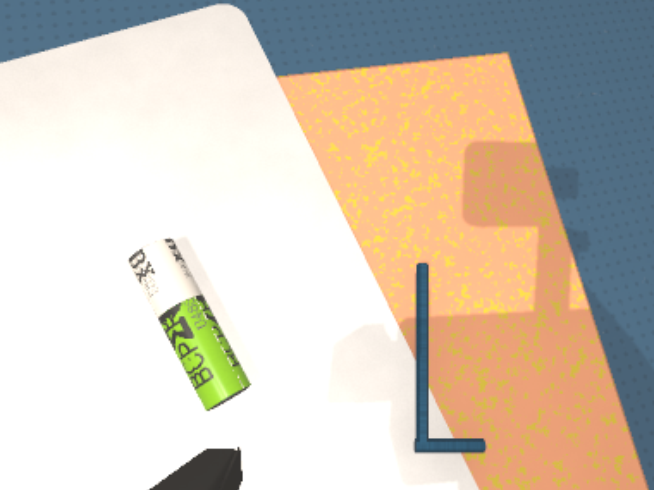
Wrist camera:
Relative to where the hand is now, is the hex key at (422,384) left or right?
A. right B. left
B
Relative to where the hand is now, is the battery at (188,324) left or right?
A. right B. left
B
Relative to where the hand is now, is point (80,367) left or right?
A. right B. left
B
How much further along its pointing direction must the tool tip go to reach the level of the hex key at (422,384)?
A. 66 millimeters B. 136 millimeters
B
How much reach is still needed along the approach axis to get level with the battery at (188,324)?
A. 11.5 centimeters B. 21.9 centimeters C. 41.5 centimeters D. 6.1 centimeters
A
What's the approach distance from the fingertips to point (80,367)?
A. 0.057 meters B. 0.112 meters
B
